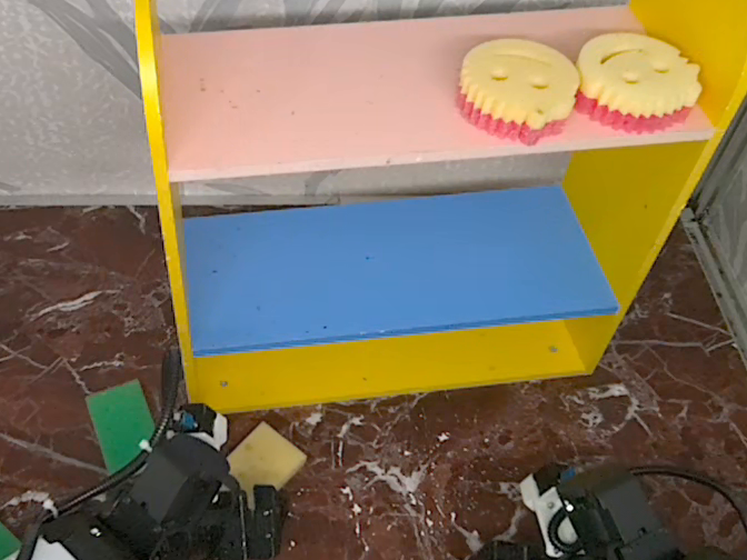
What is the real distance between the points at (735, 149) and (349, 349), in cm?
67.2
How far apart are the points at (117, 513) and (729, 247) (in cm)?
102.2
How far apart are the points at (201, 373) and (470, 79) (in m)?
0.50
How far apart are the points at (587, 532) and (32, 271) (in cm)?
79.9
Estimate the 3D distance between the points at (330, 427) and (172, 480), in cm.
37.7
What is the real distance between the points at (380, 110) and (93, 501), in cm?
42.2
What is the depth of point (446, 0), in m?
1.03
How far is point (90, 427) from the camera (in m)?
0.99
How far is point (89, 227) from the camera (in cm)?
121.6
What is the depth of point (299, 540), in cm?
90.6
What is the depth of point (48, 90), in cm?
112.7
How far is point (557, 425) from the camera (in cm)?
100.2
